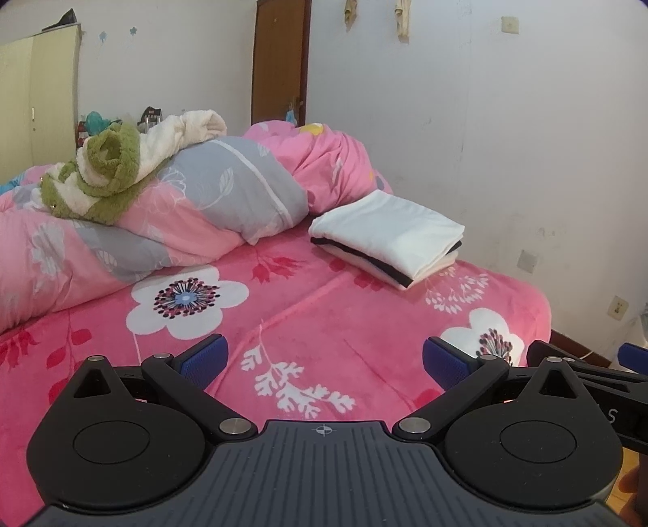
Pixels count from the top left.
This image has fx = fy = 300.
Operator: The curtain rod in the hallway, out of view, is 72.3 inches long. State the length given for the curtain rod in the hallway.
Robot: 72.3 inches
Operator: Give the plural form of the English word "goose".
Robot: Geese
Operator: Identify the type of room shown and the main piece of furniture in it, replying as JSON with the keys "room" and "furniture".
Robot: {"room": "bedroom", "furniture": "bed"}
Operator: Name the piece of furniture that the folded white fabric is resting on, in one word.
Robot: Bed
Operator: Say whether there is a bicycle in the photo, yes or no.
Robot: No, there isn't.
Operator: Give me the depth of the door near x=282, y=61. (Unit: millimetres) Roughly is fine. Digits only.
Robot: 2050
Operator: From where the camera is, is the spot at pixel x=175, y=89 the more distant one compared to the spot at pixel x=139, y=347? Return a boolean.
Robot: True
